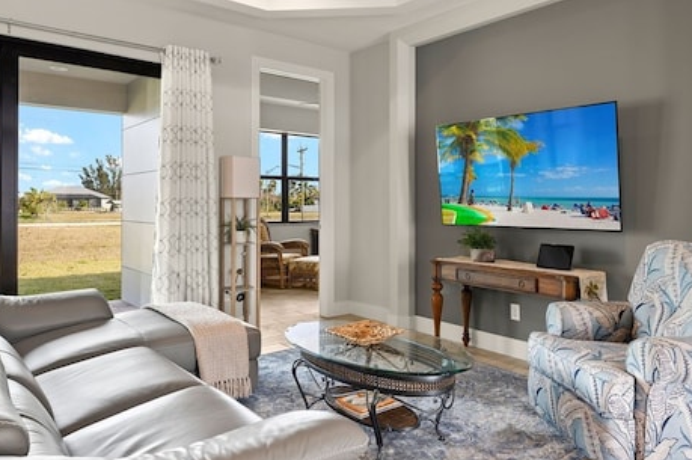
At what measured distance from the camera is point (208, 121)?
449 cm

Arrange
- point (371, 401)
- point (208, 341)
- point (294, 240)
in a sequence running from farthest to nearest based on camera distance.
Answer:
1. point (294, 240)
2. point (208, 341)
3. point (371, 401)

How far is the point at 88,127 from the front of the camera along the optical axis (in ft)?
13.7

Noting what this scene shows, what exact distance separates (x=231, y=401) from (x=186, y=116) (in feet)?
9.89

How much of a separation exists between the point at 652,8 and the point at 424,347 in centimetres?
257

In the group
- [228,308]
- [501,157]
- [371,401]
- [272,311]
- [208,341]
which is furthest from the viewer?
[272,311]

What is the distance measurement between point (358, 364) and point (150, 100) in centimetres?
310

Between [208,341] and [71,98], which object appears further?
[71,98]

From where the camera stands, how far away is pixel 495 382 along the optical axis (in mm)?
3445

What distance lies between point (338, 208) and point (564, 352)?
3.33 m

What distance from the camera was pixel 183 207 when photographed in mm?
4384

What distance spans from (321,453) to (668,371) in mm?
1702

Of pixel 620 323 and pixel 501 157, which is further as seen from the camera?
pixel 501 157

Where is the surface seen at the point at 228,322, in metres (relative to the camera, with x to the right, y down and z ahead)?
(-0.69, 0.54, 3.16)

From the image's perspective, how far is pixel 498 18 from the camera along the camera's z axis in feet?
13.2

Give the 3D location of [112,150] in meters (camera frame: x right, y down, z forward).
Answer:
(-1.86, -0.64, 4.29)

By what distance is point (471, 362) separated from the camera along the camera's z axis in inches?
101

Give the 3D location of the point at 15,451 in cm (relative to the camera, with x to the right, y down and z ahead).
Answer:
(-66, 44, 111)

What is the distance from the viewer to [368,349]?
9.03ft

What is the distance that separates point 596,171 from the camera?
3362 mm

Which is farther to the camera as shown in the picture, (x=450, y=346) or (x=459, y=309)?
(x=459, y=309)

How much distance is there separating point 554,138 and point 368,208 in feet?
7.36

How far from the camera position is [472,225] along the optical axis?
4237 mm
